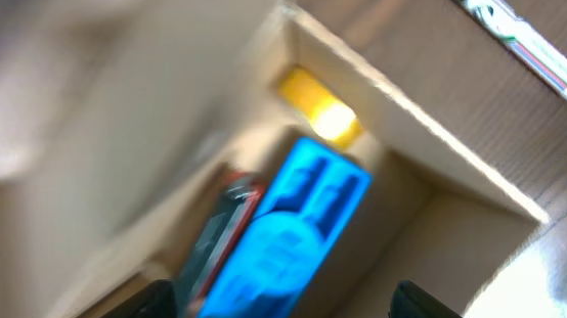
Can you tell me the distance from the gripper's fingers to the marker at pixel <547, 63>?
22.3 cm
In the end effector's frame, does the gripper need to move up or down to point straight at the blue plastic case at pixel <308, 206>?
Down
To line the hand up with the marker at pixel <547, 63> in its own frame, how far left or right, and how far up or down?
Right 16.4 cm / up 4.8 cm
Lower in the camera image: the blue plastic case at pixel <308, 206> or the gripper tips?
The gripper tips
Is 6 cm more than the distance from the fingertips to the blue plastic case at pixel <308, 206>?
No
